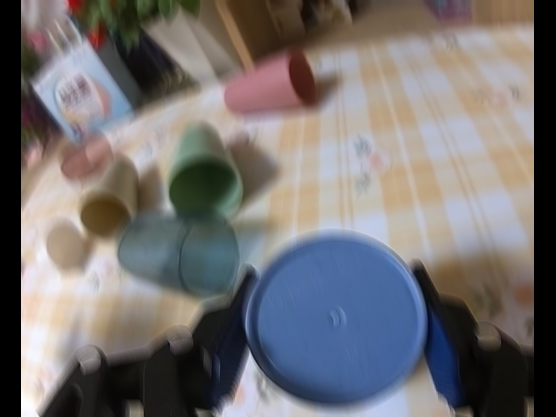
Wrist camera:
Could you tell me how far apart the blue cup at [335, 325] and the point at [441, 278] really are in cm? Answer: ~14.7 cm.
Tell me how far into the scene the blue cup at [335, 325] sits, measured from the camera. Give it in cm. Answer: ~8.6 cm.
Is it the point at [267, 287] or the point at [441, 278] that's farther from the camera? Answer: The point at [441, 278].
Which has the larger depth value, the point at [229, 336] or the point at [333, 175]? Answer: The point at [333, 175].
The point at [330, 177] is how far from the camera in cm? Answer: ~29.8 cm.
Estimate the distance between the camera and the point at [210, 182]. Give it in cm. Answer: ~35.1 cm.
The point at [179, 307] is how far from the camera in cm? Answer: ~27.2 cm.
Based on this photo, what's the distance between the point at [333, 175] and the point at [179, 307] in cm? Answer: ~18.5 cm.
